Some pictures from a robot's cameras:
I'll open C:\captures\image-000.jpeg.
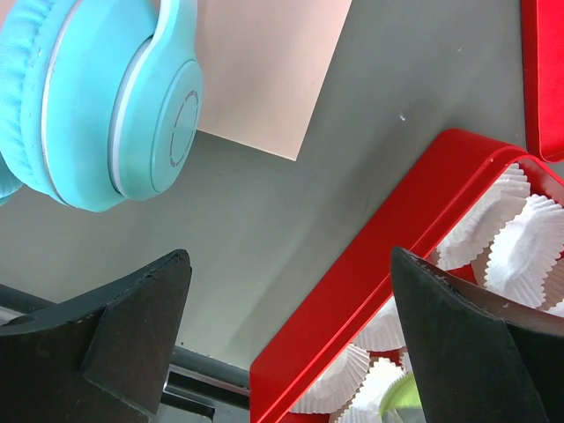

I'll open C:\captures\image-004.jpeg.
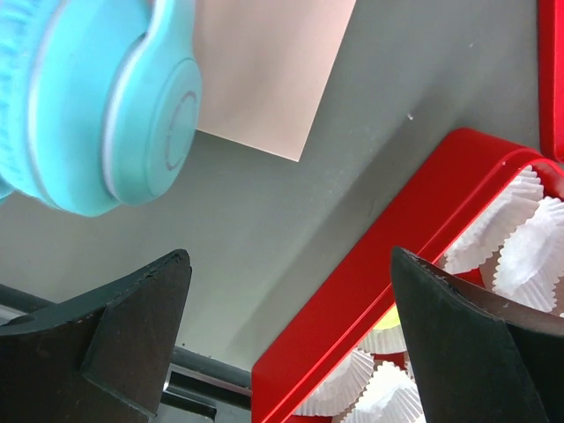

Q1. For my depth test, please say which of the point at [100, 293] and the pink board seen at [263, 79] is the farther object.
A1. pink board seen at [263, 79]

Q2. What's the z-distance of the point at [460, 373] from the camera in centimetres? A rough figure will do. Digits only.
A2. 9

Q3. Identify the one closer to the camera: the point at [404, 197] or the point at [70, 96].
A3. point at [70, 96]

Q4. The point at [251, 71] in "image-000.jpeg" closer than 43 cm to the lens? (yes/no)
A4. yes

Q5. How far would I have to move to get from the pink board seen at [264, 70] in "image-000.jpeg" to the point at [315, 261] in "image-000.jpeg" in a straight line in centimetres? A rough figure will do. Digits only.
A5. 13

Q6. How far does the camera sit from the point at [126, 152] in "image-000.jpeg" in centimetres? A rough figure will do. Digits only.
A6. 12

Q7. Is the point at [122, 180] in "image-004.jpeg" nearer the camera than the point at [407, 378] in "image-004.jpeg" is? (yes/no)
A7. yes

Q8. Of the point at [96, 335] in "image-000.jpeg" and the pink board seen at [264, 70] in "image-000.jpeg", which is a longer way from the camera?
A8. pink board seen at [264, 70] in "image-000.jpeg"

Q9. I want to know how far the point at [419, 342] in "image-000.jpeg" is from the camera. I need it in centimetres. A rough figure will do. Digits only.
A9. 11

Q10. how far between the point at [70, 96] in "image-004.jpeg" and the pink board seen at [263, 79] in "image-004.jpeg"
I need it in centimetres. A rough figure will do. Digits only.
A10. 10

